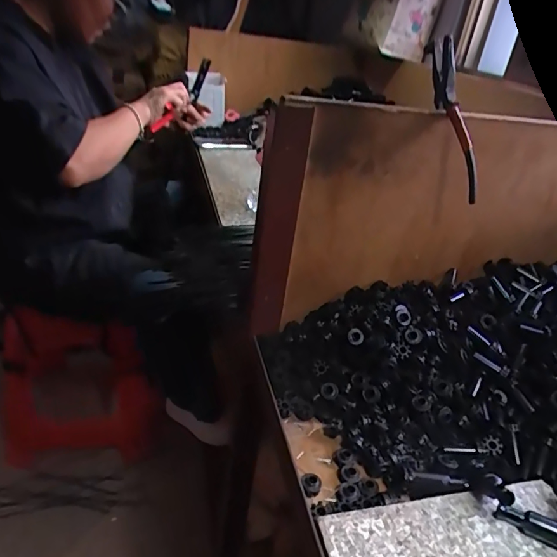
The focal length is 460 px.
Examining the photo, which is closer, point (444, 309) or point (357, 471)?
point (357, 471)

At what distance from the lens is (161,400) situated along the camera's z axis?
120.9 centimetres

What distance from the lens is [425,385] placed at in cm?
48.7

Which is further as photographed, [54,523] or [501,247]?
[54,523]

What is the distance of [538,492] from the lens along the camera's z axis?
0.416 meters

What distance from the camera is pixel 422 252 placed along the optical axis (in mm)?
575

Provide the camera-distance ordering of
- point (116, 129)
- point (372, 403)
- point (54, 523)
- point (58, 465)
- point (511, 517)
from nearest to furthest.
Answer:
point (511, 517) → point (372, 403) → point (116, 129) → point (54, 523) → point (58, 465)

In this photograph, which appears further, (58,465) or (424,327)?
(58,465)

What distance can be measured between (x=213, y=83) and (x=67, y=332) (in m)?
0.959

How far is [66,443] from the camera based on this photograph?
1.240 meters

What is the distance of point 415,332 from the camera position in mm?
517

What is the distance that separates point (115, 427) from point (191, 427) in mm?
234

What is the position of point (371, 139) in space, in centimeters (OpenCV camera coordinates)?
(9.5, -14.2, 46.8)

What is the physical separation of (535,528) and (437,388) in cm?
14.3

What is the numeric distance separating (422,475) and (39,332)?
1005mm

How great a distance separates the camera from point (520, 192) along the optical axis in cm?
57.7

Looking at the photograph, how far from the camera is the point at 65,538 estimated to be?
1.092m

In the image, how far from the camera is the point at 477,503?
1.302 feet

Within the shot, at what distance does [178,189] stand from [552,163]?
4.018ft

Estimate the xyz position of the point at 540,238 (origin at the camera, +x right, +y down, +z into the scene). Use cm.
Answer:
(35.6, -5.5, 62.2)

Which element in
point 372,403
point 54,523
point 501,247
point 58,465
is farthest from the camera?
point 58,465

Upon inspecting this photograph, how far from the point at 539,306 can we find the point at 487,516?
268 millimetres

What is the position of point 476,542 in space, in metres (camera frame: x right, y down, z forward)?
(0.159, 0.212, 0.366)
